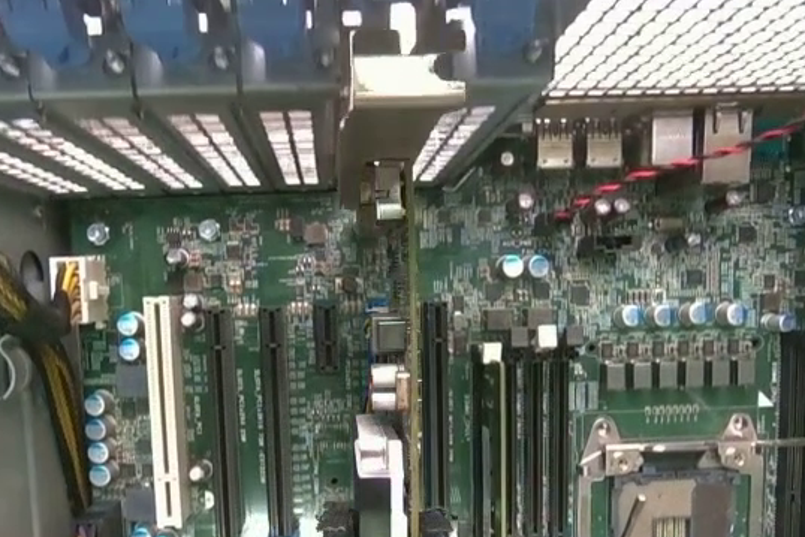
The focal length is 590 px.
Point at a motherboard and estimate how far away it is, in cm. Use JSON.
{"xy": [597, 370], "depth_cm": 23.2}
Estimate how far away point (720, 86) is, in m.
0.181
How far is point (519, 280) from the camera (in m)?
0.228
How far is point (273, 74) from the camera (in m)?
0.115
